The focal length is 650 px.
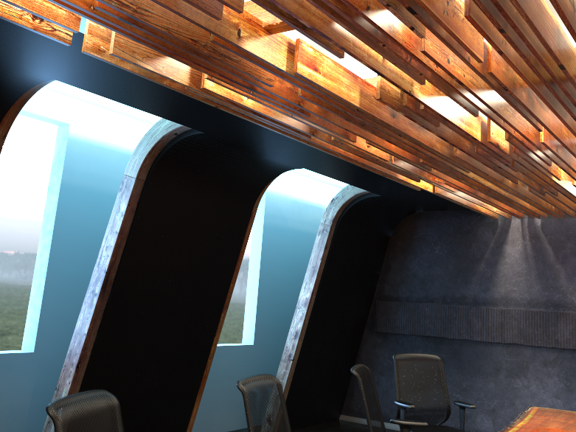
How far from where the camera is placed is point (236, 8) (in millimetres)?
2779

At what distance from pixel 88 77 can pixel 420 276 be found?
20.8 ft

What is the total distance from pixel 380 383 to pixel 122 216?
5249mm

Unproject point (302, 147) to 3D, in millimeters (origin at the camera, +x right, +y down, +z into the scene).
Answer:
(134, -627, 5844)

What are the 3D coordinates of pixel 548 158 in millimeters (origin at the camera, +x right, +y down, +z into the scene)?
(2098, -462, 5097)

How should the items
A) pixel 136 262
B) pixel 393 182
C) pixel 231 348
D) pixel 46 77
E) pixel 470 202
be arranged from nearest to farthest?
pixel 46 77, pixel 136 262, pixel 393 182, pixel 470 202, pixel 231 348

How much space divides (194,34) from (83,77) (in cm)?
135

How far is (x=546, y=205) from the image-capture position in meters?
7.59

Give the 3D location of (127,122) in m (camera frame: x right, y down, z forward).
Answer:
(-1.79, -1.06, 7.27)

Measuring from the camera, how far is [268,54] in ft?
11.2

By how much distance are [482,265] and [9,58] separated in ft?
22.3

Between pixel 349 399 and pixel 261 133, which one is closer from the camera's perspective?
pixel 261 133

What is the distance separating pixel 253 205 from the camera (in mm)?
7130

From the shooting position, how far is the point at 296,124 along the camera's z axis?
4733 millimetres

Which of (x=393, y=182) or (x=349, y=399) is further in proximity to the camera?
(x=349, y=399)

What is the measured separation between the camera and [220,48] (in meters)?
3.42

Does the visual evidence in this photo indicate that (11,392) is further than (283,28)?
Yes

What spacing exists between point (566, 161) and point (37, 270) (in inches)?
198

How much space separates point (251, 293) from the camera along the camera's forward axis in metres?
9.20

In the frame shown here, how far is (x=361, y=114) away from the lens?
168 inches

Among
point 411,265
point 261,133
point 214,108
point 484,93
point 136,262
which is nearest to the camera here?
point 484,93

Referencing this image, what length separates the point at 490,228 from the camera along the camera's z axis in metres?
8.92

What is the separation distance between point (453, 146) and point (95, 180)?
12.7 feet
